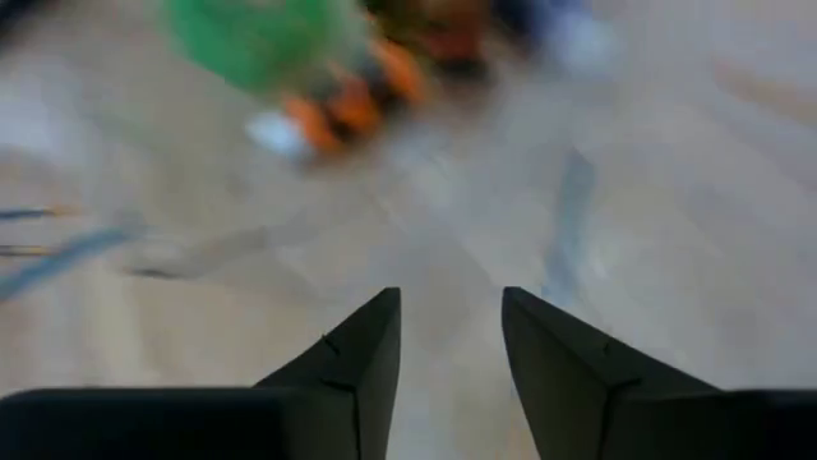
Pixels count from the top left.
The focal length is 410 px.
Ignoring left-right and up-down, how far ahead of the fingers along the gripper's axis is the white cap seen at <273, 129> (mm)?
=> Approximately 162 mm.
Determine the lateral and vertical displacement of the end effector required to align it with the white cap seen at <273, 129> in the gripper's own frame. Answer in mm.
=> Left 95 mm; up 25 mm.
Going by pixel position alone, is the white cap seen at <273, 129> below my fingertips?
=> No.
